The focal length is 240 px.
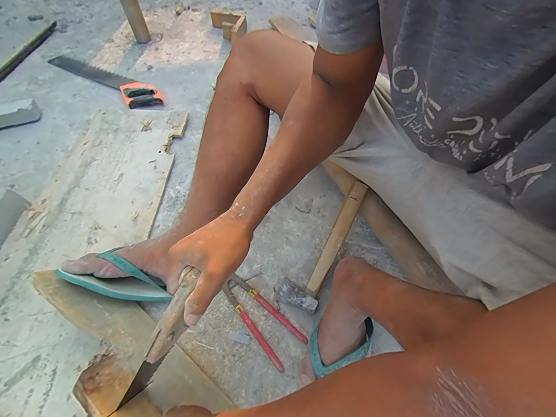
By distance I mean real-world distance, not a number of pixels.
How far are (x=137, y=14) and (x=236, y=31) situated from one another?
1.258 ft

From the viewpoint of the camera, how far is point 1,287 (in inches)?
19.03

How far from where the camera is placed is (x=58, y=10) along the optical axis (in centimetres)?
111.4

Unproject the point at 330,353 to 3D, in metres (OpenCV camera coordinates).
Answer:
(0.092, 0.256, 0.429)

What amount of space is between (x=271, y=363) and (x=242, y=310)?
110 millimetres

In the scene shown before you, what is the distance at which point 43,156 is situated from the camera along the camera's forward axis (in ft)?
2.260

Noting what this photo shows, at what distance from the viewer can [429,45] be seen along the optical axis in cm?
19.2

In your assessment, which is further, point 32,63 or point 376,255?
point 32,63

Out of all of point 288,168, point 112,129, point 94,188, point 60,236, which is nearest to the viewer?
point 288,168

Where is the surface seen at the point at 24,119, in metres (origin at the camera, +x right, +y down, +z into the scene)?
(-0.763, -0.268, 0.731)

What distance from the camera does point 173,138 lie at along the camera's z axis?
74.2cm

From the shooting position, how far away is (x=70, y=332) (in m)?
0.458

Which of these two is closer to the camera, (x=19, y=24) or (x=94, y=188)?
(x=94, y=188)

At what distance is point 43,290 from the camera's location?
1.318 ft

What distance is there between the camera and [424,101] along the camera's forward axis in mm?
227

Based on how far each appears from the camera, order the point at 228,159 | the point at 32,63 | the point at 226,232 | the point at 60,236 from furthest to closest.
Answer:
the point at 32,63
the point at 60,236
the point at 228,159
the point at 226,232

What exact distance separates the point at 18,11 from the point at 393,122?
1.652m

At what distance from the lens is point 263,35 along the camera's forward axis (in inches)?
16.96

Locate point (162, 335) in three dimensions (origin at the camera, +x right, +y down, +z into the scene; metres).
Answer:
(-0.135, 0.148, 0.283)

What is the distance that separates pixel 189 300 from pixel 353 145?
0.367 m

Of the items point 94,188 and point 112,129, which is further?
point 112,129

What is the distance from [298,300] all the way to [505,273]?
34.8 cm

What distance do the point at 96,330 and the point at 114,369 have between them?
0.243 ft
